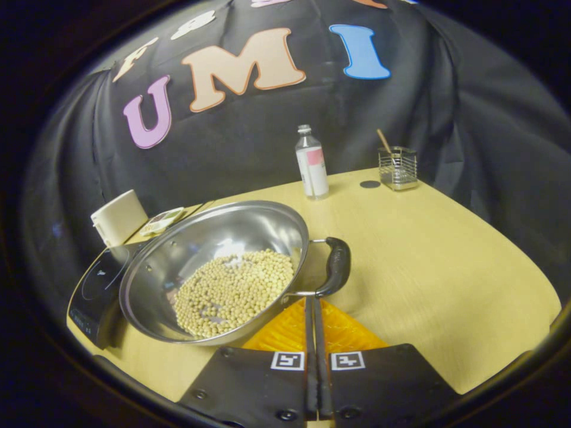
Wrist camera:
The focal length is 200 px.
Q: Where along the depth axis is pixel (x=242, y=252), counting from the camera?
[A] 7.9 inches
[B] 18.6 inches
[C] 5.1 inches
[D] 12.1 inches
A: [D] 12.1 inches
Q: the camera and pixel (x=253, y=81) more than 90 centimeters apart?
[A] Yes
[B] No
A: [B] No
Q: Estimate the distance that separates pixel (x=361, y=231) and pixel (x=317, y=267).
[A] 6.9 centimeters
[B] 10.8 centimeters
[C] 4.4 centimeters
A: [B] 10.8 centimeters
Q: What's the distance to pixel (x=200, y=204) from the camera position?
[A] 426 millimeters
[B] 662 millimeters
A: [B] 662 millimeters
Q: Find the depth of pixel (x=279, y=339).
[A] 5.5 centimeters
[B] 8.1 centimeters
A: [B] 8.1 centimeters
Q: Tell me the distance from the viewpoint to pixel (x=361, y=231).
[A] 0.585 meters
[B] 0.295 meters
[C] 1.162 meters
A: [B] 0.295 meters
